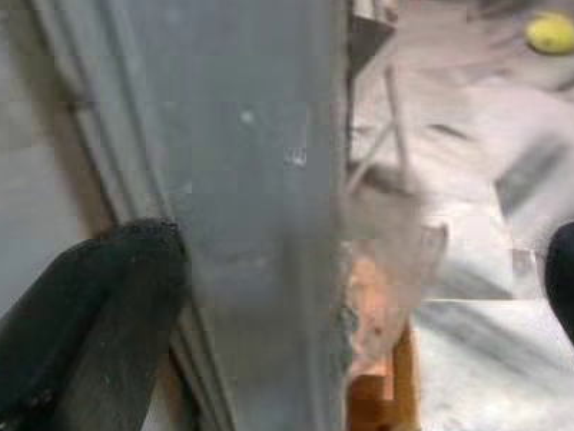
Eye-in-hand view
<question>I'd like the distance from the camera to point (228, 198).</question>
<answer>~10.5 cm</answer>
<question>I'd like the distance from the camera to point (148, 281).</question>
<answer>~8.8 cm</answer>
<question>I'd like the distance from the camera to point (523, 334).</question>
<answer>~96.3 cm</answer>
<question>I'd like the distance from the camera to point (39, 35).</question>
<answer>~8.7 cm</answer>
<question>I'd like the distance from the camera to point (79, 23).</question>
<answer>~8.5 cm</answer>
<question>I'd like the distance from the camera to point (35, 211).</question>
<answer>~10.5 cm</answer>
